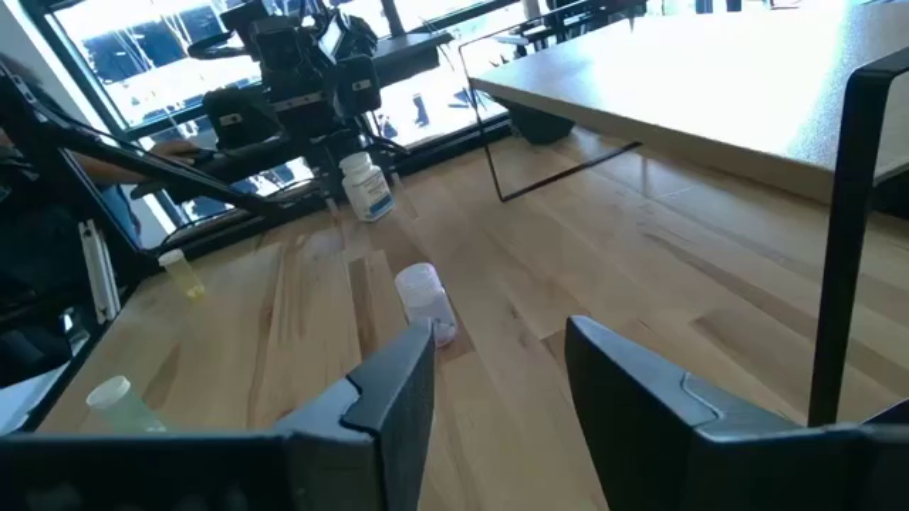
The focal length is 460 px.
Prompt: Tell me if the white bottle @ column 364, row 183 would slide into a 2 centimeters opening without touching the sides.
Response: No

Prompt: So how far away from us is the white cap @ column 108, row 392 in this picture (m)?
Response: 0.329

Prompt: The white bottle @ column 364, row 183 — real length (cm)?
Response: 9.0

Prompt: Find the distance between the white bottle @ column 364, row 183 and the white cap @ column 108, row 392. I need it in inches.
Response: 13.2

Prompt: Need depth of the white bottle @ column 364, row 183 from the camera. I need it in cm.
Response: 57.3

